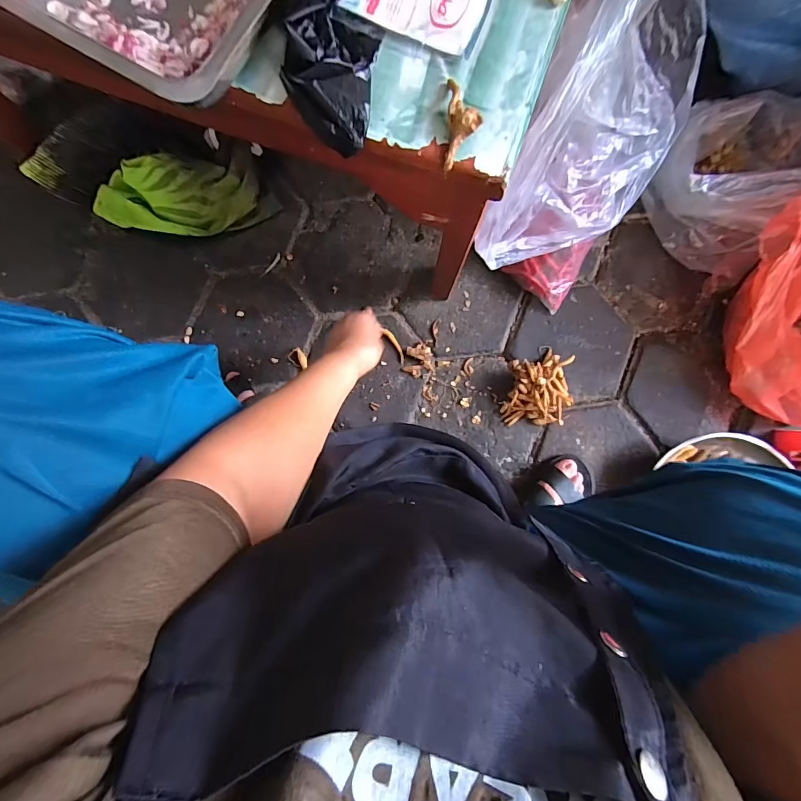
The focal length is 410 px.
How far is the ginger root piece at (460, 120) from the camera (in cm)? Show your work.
Edges: (452, 78), (449, 171)
True size ≈ 7.7 cm
Apparent size = √((452 − 449)² + (171 − 78)²) = 93 px
Distance = focal length × true size / apparent size = 410 × 7.7 / 93 = 33.9 cm
